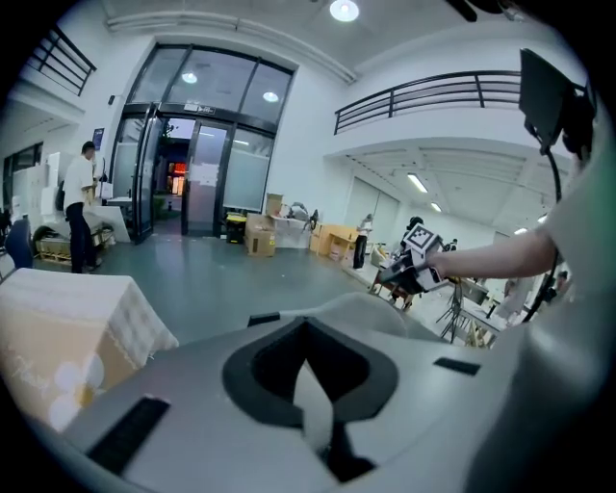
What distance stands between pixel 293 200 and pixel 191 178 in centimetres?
227.9

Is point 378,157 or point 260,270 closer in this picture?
point 260,270

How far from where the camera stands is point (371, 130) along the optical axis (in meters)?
2.092

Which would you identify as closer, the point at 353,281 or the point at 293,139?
the point at 353,281

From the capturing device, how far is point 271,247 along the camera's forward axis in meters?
2.631

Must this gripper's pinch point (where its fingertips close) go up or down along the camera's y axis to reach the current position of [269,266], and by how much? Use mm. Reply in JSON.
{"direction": "down", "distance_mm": 286}

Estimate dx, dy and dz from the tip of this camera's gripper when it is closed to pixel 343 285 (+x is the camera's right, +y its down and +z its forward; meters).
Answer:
(0.608, 0.595, 2.157)

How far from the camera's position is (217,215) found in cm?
282.8

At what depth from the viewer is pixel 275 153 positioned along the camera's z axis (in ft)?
9.242

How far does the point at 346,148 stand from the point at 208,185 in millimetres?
2983

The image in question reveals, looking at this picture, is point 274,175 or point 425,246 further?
point 274,175

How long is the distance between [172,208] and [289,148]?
181.50 inches

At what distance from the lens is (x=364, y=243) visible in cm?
357.2

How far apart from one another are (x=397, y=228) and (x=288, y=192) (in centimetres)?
546.8

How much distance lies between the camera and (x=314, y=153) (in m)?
3.159

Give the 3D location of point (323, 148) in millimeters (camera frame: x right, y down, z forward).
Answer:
(467, -2422, 3212)

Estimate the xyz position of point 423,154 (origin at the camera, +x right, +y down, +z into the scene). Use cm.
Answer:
(229.3, -177.7, 208.1)

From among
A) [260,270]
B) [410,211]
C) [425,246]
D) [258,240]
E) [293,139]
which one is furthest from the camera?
[410,211]

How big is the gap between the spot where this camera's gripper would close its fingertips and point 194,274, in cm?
206.7

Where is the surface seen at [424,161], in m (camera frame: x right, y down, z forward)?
(2.410, -1.702, 2.180)

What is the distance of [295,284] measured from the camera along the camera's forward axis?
1.991 m

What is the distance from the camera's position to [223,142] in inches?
95.57

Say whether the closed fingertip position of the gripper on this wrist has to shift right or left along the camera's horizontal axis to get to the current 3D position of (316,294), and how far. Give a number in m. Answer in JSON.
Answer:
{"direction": "right", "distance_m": 0.139}

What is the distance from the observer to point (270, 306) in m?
1.444

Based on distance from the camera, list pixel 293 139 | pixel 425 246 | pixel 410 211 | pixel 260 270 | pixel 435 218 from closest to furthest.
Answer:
pixel 425 246, pixel 260 270, pixel 293 139, pixel 435 218, pixel 410 211

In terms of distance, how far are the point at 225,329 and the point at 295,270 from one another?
1520 millimetres

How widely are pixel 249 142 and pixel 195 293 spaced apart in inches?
121.75
